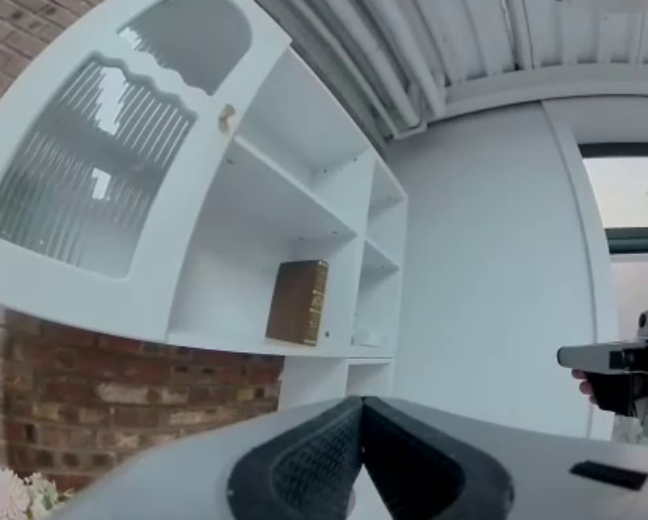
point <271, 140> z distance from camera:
71.1 cm
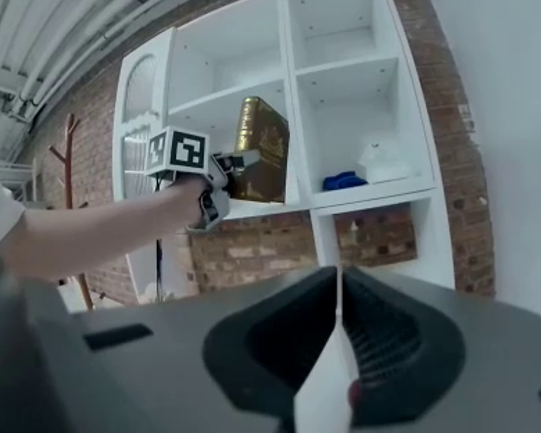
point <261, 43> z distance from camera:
64.1 cm
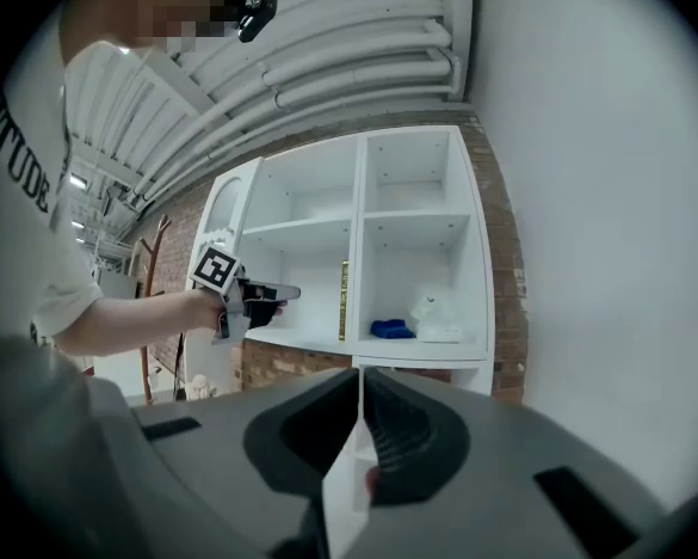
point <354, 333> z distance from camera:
37.5 cm
